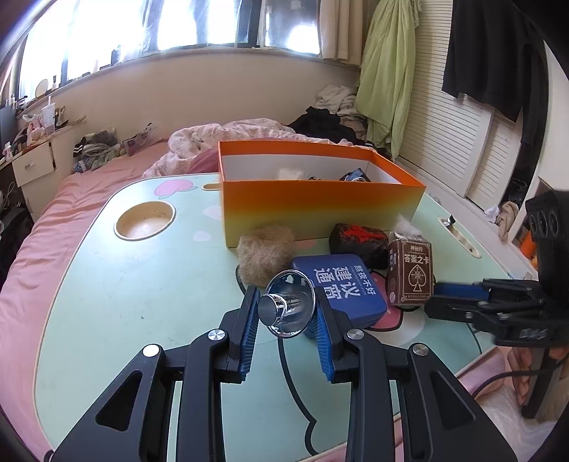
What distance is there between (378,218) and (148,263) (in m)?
0.237

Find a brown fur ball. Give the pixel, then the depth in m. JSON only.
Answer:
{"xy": [265, 252], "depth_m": 0.159}

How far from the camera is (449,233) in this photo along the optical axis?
0.266 meters

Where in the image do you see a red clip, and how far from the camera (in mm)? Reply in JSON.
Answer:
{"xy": [361, 233], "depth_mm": 188}

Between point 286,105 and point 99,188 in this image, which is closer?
point 99,188

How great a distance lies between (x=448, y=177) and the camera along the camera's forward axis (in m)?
0.790

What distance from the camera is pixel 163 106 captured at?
923 millimetres

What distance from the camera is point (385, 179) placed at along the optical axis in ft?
0.921

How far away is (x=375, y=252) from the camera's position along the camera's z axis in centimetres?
18.0

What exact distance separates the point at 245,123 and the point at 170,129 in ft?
1.883

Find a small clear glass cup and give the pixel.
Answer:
[290, 307]

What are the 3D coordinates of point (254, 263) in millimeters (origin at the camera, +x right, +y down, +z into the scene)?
(-21, 19, 157)

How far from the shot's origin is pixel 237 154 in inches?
10.09

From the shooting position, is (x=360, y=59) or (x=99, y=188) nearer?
(x=99, y=188)

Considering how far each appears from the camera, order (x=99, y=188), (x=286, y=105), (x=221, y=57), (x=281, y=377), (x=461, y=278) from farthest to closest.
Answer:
1. (x=286, y=105)
2. (x=221, y=57)
3. (x=99, y=188)
4. (x=461, y=278)
5. (x=281, y=377)

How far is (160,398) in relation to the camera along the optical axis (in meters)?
0.047

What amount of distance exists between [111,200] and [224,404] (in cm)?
29.2

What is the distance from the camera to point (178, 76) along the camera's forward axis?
84.4cm

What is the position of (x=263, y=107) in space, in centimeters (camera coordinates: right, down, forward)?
(-11.7, -77.0, 111.6)

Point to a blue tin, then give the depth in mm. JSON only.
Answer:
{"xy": [341, 291], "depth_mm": 144}

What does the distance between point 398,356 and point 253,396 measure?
0.084 m

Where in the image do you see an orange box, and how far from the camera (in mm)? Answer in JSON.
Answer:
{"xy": [320, 206], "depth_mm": 189}

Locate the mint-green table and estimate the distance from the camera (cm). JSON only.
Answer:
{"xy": [142, 302], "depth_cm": 13.5}
